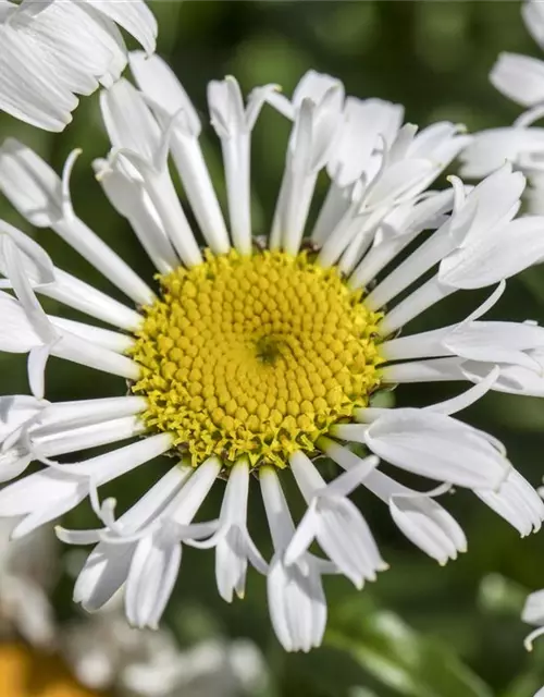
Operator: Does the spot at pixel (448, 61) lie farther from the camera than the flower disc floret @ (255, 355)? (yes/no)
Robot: Yes
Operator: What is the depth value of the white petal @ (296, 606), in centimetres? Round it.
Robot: 18cm
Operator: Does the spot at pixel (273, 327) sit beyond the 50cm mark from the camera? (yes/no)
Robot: No
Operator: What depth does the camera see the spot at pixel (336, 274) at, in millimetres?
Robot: 205mm
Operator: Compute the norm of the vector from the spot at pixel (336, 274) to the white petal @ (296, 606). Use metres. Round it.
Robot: 0.04m
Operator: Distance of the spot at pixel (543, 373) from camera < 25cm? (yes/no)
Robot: Yes
